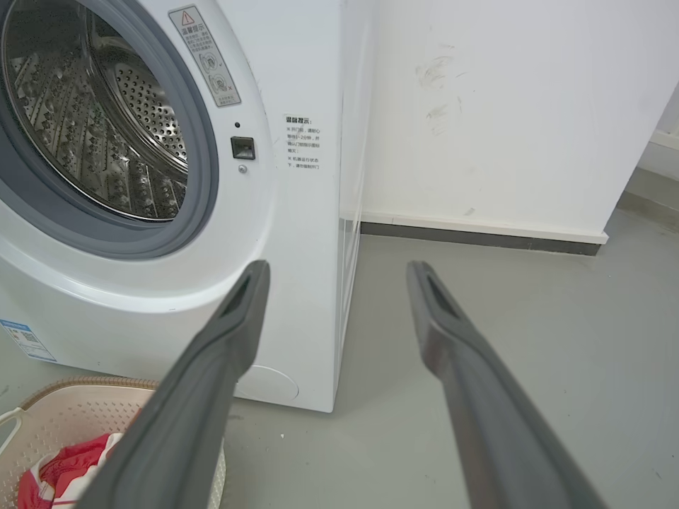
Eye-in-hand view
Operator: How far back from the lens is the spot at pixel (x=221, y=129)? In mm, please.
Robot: 330
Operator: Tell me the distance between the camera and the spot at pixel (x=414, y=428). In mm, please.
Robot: 602
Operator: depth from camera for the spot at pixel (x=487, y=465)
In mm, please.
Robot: 63
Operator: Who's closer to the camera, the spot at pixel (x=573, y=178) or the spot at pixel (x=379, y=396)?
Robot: spot at pixel (x=379, y=396)
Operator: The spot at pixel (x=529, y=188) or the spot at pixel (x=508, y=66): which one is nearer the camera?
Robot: spot at pixel (x=508, y=66)
